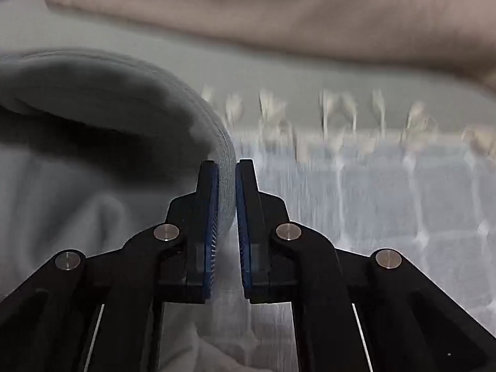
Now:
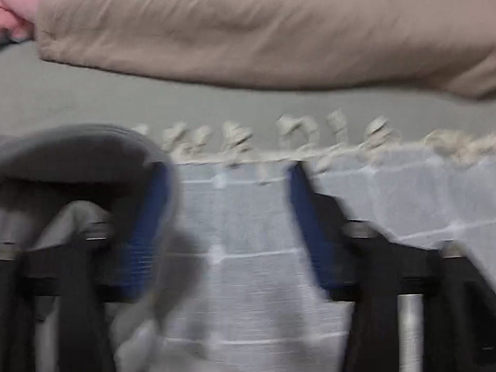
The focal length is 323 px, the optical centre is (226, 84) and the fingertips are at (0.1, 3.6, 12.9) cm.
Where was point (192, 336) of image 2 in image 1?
[231, 336]
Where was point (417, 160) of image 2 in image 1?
[455, 156]
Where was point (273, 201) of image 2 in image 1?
[316, 187]
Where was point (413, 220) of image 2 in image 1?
[448, 220]
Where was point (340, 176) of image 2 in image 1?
[383, 165]
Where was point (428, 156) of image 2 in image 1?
[465, 152]
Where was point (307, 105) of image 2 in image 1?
[347, 83]
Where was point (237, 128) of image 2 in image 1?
[274, 101]
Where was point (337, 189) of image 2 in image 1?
[379, 179]
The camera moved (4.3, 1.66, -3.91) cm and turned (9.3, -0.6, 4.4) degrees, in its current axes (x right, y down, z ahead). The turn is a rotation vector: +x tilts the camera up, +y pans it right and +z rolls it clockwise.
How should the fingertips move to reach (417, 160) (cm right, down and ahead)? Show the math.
Match in image 1: (455, 156)
Lens distortion: too large to triangulate
Depth by eye ≈ 28.1 cm
Right of the camera ≈ 19.6 cm
Down from the camera ≈ 7.8 cm
From the fingertips = (right, down, depth) − fingertips = (19.6, 7.8, 28.1) − (0.1, 3.6, 12.9) = (19.5, 4.2, 15.2) cm
Between the fingers? no
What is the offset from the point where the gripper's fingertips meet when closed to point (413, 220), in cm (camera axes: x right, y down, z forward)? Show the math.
Match in image 1: (448, 220)
Lens distortion: too large to triangulate
Depth by eye ≈ 23.4 cm
Right of the camera ≈ 16.8 cm
Down from the camera ≈ 12.2 cm
From the fingertips = (right, down, depth) − fingertips = (16.8, 12.2, 23.4) − (0.1, 3.6, 12.9) = (16.7, 8.6, 10.5) cm
Between the fingers? no
